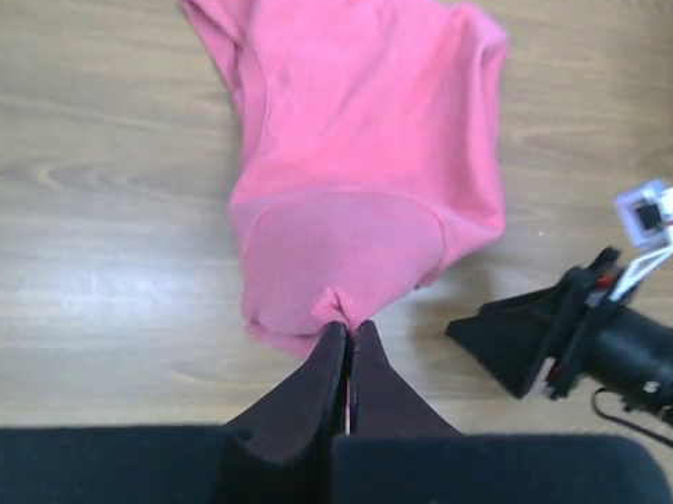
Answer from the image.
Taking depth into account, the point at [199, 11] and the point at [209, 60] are 4.1 centimeters apart.
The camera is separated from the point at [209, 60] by 47.1 centimeters.
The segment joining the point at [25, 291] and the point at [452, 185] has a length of 33.4 centimeters.
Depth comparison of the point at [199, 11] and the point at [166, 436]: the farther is the point at [199, 11].
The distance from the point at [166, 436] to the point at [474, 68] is 46.4 centimeters.
